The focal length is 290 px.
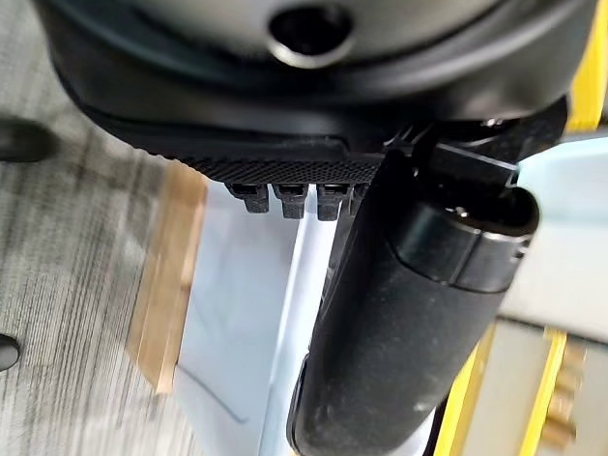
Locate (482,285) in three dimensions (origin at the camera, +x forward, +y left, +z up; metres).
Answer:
(0.055, -0.035, -0.011)

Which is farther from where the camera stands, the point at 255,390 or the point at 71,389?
the point at 71,389

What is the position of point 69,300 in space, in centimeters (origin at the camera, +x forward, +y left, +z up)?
(53.8, 41.7, -13.1)

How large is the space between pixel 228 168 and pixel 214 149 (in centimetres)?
2.1

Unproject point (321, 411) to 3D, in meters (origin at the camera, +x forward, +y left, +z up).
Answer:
(0.077, -0.005, -0.049)

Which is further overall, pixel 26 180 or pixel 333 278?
pixel 26 180

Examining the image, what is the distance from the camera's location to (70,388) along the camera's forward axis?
1.805ft

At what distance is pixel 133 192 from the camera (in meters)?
0.582

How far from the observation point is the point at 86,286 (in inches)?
21.67

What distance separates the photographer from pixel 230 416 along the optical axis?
1.020ft

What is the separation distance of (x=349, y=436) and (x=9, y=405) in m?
0.710

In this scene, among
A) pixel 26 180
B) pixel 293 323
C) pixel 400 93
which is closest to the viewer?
pixel 400 93

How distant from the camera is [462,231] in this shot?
0.167 feet

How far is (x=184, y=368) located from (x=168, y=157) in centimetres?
46.7

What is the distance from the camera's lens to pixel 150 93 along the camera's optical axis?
0.054m

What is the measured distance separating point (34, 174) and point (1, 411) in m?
0.402

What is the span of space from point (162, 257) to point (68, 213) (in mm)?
166

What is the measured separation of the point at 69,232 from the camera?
0.528 metres

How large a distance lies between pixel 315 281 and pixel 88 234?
19.25 inches

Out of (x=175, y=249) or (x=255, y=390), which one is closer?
(x=255, y=390)

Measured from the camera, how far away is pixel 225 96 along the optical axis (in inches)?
2.16

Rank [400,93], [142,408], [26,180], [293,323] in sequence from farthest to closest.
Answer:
1. [142,408]
2. [26,180]
3. [293,323]
4. [400,93]

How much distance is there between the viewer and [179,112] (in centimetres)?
5.7
